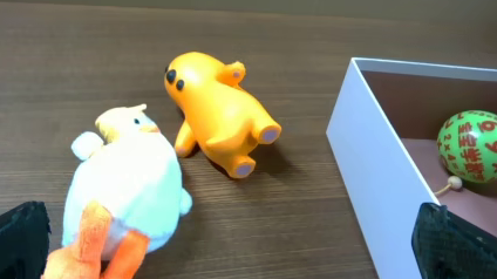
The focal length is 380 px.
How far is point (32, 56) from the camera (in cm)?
45.2
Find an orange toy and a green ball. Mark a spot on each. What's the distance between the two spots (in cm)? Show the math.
Orange toy: at (227, 124), depth ~ 30.6 cm
Green ball: at (478, 137), depth ~ 32.4 cm
Offset in the image plane ~ 21.6 cm
Depth offset = 32.4 - 30.6 = 1.8 cm
Distance = sqrt(offset in the image plane**2 + depth offset**2) = sqrt(21.6**2 + 1.8**2) = 21.7 cm
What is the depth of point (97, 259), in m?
0.21
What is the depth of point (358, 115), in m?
0.31
